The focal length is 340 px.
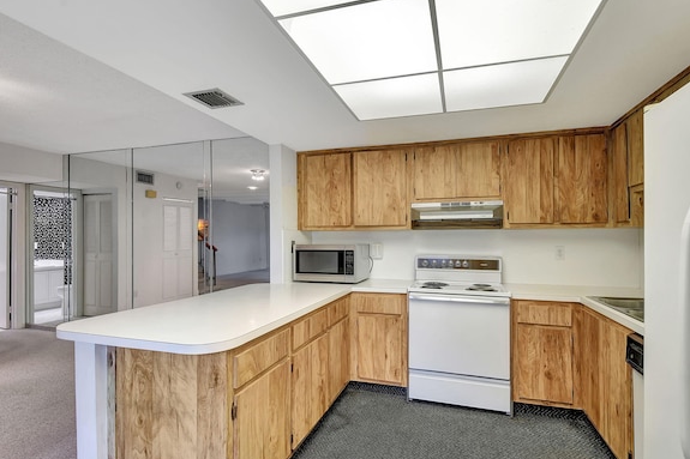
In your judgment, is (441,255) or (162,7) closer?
(162,7)

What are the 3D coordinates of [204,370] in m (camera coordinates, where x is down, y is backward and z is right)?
(0.59, -1.42, -0.58)

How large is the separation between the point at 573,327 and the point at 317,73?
7.83 feet

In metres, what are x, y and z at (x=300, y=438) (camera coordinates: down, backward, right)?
(1.23, -2.00, -0.26)

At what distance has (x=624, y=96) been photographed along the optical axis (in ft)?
6.62

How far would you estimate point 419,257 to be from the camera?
3206 millimetres

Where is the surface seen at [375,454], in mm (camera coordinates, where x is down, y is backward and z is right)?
(1349, -2014, 182)

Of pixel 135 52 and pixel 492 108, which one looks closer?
pixel 135 52

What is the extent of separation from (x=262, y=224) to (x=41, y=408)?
214cm

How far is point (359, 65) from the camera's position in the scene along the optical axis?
168 cm

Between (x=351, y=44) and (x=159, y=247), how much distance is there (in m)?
3.84

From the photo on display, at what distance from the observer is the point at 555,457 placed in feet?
6.44

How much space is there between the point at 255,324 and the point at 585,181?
2.65 meters

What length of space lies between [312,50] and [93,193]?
14.7ft

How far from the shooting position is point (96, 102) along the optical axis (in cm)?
275

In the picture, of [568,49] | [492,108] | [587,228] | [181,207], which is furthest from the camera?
[181,207]

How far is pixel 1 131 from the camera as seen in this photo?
3551mm

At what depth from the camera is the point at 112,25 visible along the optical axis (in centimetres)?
138

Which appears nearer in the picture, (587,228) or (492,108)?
(492,108)

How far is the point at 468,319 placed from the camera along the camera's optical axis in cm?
251

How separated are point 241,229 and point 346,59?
276 centimetres

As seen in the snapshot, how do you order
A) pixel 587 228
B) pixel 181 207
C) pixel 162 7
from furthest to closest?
pixel 181 207 → pixel 587 228 → pixel 162 7

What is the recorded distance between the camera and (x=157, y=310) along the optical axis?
1.96 metres
